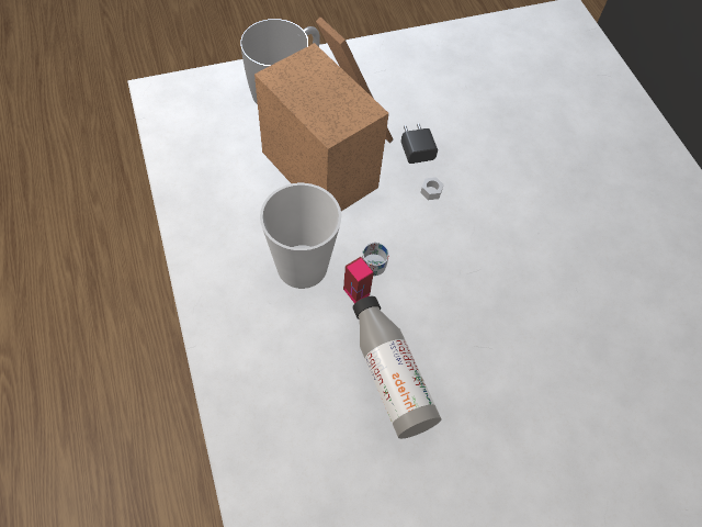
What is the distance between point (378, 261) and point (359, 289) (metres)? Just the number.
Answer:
0.07
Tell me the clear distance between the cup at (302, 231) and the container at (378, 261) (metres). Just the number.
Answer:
0.04
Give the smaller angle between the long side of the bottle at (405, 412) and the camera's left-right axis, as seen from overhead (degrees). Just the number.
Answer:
69
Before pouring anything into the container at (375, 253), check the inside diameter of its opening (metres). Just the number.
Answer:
0.03
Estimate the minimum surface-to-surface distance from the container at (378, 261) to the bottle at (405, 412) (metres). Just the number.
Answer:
0.04
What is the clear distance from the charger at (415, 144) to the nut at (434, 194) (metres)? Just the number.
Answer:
0.04
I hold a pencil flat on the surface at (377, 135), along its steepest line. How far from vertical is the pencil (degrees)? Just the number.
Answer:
0
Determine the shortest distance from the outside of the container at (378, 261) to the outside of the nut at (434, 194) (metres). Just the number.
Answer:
0.11
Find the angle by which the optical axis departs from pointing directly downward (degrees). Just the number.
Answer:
30
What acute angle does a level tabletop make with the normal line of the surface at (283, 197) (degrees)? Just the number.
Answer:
7
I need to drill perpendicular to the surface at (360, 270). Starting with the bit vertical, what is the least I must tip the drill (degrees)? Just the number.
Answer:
1
